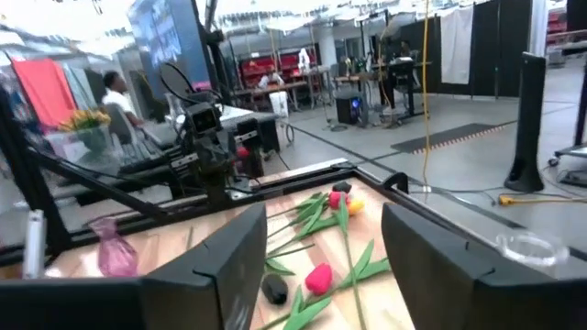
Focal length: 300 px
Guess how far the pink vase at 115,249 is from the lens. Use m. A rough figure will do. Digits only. 0.5
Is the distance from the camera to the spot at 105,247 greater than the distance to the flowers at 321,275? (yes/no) Yes.
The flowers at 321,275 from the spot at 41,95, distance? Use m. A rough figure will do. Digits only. 4.5
